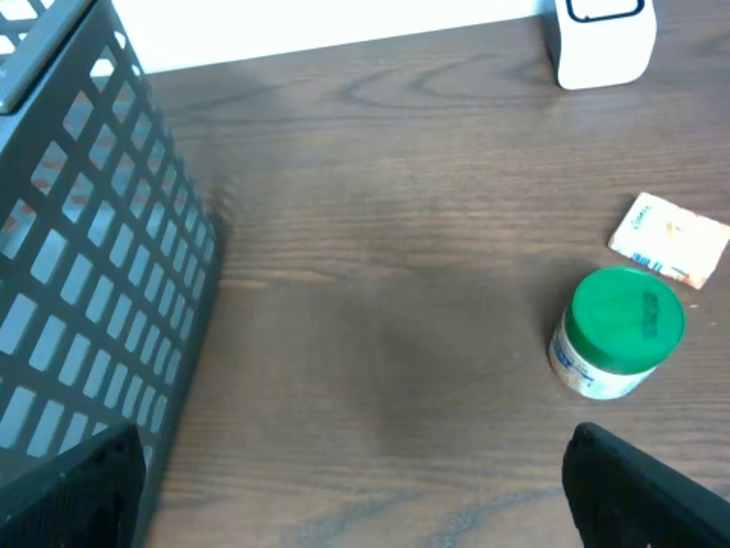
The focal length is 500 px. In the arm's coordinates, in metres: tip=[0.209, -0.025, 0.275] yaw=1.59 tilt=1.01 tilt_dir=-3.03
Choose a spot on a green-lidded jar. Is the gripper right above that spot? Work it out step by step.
Green-lidded jar: at (618, 334)
Going straight down, the gripper lands at: (409, 541)
Gap right in the picture: about 0.138 m
Gap up in the picture: about 0.107 m
Picture right, in the arm's axes = (cos(yaw), sin(yaw)) = (cos(1.59), sin(1.59)) = (-0.019, 1.000)
Picture up, in the arm's axes = (-sin(yaw), cos(yaw)) = (-1.000, -0.019)
Move = gap right * picture right + gap up * picture up = 0.138 * (-0.019, 1.000) + 0.107 * (-1.000, -0.019) = (-0.110, 0.136) m
New position = tip + move = (0.209, -0.025) + (-0.110, 0.136) = (0.099, 0.111) m
Length of the move = sqrt((-0.110)^2 + 0.136^2) = 0.175 m
Lined up (within 0.02 m)? 0.175 >= 0.02, so no
